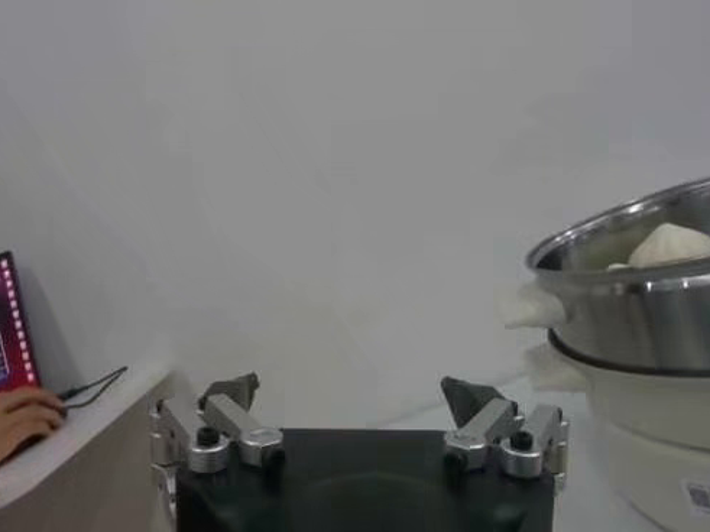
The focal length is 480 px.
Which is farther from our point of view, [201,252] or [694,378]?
[201,252]

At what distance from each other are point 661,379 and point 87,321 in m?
0.764

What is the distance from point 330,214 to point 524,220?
0.912ft

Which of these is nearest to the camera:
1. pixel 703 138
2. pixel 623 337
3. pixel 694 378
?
pixel 694 378

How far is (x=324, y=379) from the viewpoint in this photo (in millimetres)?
734

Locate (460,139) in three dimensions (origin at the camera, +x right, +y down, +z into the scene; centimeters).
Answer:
(14.8, -17.8, 67.8)

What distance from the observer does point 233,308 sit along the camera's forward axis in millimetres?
727

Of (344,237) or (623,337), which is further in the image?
(344,237)

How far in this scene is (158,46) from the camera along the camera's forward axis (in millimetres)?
679

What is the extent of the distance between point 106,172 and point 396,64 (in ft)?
1.518

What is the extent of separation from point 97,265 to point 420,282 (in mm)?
503

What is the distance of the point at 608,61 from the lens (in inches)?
25.97

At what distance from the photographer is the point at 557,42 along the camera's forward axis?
0.657m

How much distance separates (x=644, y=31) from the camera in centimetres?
65.4

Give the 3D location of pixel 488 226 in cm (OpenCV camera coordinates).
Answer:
(19.0, -5.7, 69.3)

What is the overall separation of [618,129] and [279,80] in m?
0.478

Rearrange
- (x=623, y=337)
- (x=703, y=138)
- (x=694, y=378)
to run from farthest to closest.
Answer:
1. (x=703, y=138)
2. (x=623, y=337)
3. (x=694, y=378)

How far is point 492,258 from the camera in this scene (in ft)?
2.293

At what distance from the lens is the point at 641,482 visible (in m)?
0.374

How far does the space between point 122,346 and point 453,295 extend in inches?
20.78

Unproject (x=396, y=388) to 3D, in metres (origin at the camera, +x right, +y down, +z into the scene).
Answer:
(0.063, 0.186, 0.730)

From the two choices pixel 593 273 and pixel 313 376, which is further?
pixel 313 376

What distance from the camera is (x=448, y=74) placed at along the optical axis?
26.23 inches
